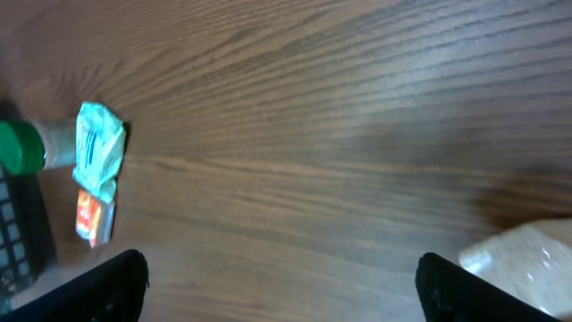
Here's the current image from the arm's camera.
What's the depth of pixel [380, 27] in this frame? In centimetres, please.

20.3 centimetres

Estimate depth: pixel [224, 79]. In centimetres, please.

27.7 centimetres

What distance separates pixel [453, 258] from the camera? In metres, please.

0.210 metres

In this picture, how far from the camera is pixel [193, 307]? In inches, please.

14.7 inches

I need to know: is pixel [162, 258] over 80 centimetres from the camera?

no

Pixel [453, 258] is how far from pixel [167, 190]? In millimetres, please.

303 millimetres

